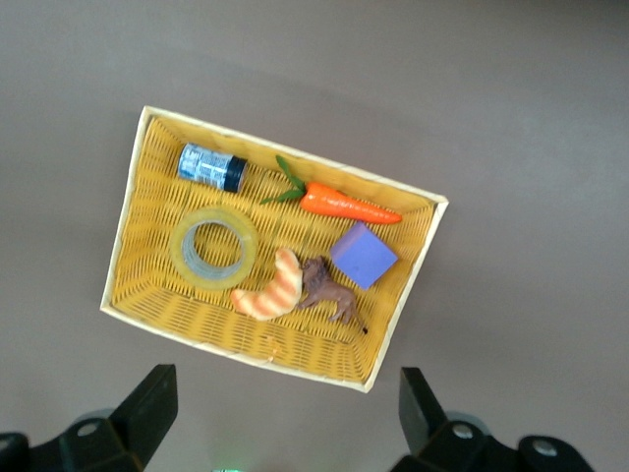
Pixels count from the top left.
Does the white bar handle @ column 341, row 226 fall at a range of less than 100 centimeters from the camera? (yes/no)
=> This photo doesn't show any white bar handle.
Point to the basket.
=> column 142, row 268
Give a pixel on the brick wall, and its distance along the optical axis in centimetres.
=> The camera can't see the brick wall from here.
